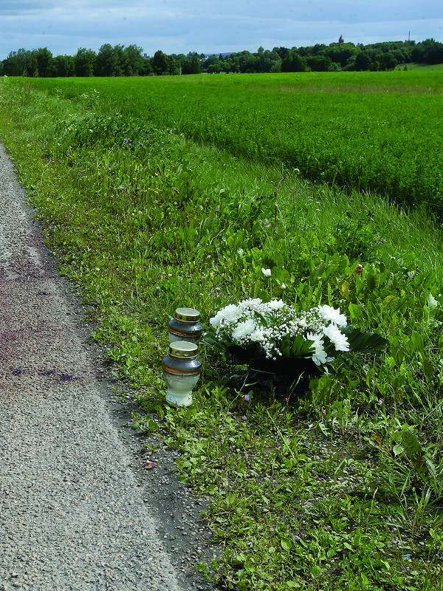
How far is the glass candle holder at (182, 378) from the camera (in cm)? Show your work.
Endpoints: (187, 341), (172, 404)
True span ≈ 32.9 cm
Apparent span = sqrt((187 - 172)^2 + (404 - 341)^2) = 65 px
Focal length ≈ 550 px
Distance = focal length * true span / apparent span = 550 * 32.9 / 65 = 278.4 cm
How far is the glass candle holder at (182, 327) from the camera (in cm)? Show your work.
Endpoints: (185, 307), (185, 341)
True span ≈ 18.6 cm
Apparent span = 341 - 307 = 34 px
Distance = focal length * true span / apparent span = 550 * 18.6 / 34 = 300.9 cm
